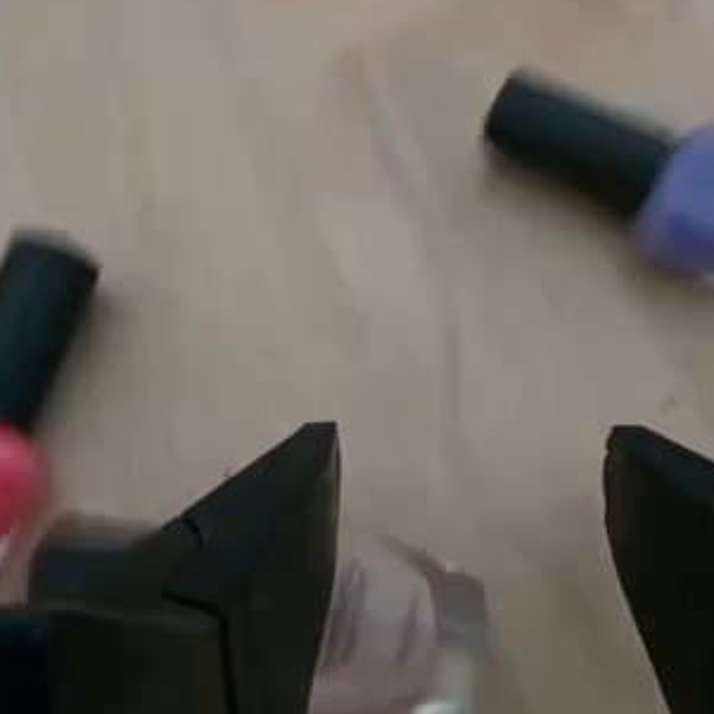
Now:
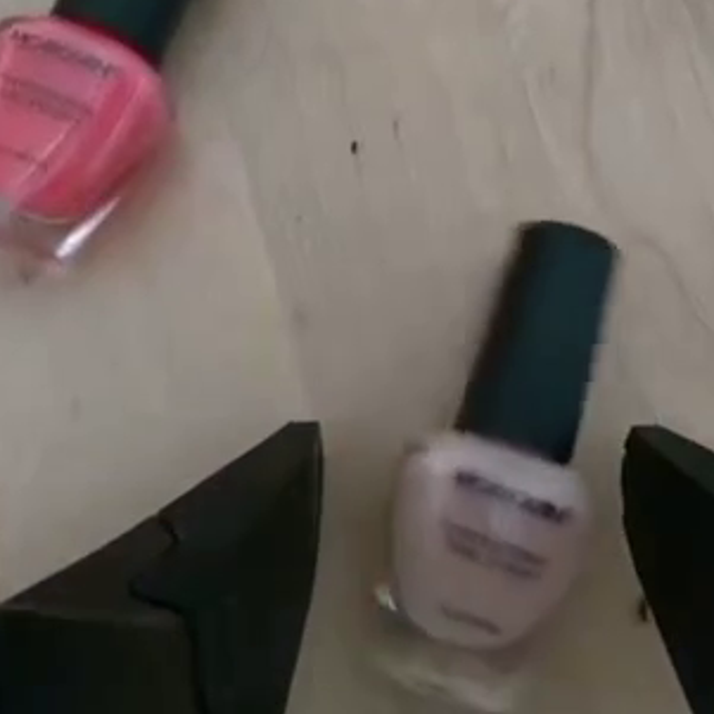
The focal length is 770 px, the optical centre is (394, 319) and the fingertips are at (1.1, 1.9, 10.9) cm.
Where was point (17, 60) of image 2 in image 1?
out of view
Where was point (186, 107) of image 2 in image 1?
[64, 459]
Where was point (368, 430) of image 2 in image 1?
out of view
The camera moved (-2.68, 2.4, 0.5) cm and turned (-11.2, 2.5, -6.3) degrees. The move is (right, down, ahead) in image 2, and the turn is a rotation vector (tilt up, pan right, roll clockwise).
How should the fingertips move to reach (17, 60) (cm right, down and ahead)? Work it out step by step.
In image 1: out of view, so can't triangulate
Depth ≈ 9.9 cm
Right of the camera = (x − centre x) × depth / focal length = (17 − 394) × 9.9 / 770 = -4.8 cm
Down from the camera = (y − centre y) × depth / focal length = (60 − 319) × 9.9 / 770 = -3.3 cm
From the fingertips = (right, down, depth) − fingertips = (-4.8, -3.3, 9.9) − (1.1, 1.9, 10.9) = (-5.9, -5.2, -1.0) cm
Is that point where the fingertips would close? no
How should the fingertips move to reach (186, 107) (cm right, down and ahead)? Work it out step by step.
In image 1: (64, 459)
Lens distortion: small
With the camera's turn undone = (64, 459) rotated by (11.2, -2.5, 6.3) degrees = (22, 269)
Shift in x = 22 − 186 = -164 px
Pixels from centre = 22 − 394 = -372 px
Depth = (focal length × move right − pixels from centre × move ahead) / shift = (770 × (-2.68) − (-372) × 0.5) / (-164) = (-2063.6 − (-186)) / (-164) = -1877.6 / (-164) = 11.4 cm
Right of the camera = (x − centre x) × depth / focal length = (186 − 394) × 11.4 / 770 = -3.1 cm
Down from the camera = (y − centre y) × depth / focal length = (107 − 319) × 11.4 / 770 = -3.1 cm
From the fingertips = (right, down, depth) − fingertips = (-3.1, -3.1, 11.4) − (1.1, 1.9, 10.9) = (-4.2, -5.0, 0.5) cm
Is that point where the fingertips would close? no
